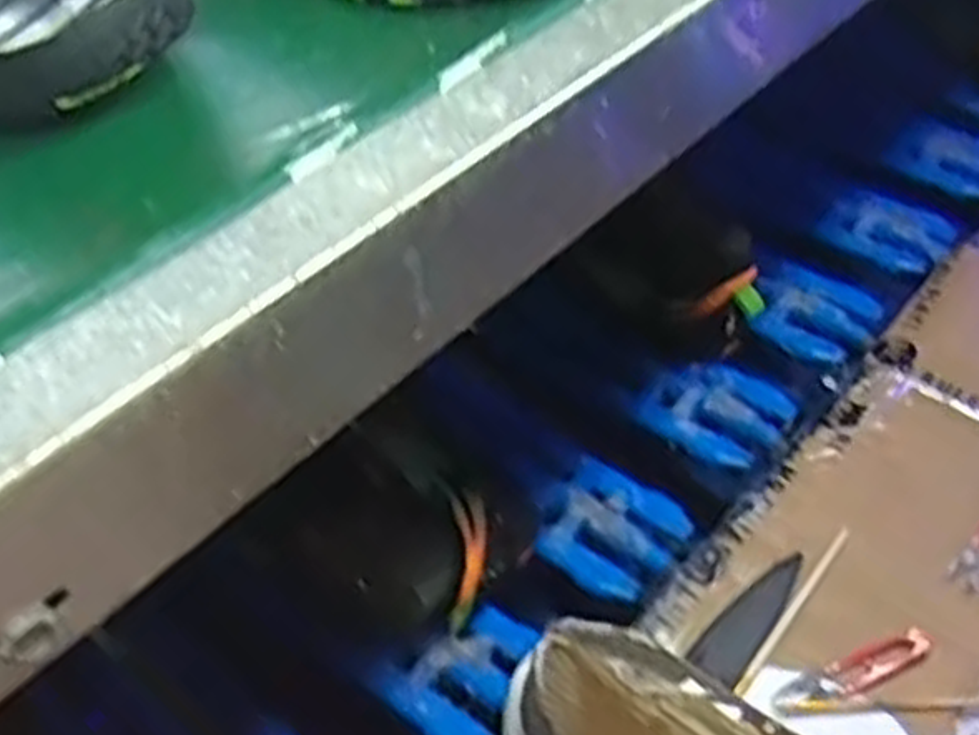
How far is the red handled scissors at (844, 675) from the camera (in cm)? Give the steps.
Edges: (776, 707), (931, 640)
Physical size parallel to the image plane ≈ 9.8 cm
Apparent size = sqrt((931 - 776)^2 + (707 - 640)^2) = 169 px
Focal length ≈ 1140 px
Distance from the camera = focal length * physical size / apparent size = 1140 * 9.8 / 169 = 66.1 cm
